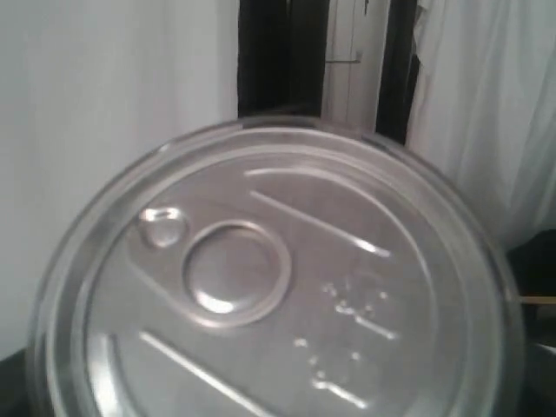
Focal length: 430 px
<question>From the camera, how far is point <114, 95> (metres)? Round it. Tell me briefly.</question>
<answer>The depth is 0.55m.</answer>
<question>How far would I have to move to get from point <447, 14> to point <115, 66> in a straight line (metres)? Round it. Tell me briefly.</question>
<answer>Approximately 1.70m.</answer>
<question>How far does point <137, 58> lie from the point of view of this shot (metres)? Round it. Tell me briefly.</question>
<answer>Approximately 0.57m.</answer>
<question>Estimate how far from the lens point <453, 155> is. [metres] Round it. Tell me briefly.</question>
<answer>1.93m from the camera.</answer>
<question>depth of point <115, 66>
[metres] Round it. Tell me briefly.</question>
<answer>Roughly 0.55m from the viewpoint.</answer>
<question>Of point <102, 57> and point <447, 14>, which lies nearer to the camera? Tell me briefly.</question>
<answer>Point <102, 57> is in front.</answer>
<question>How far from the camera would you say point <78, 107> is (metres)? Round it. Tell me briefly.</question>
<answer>Looks like 0.51m.</answer>
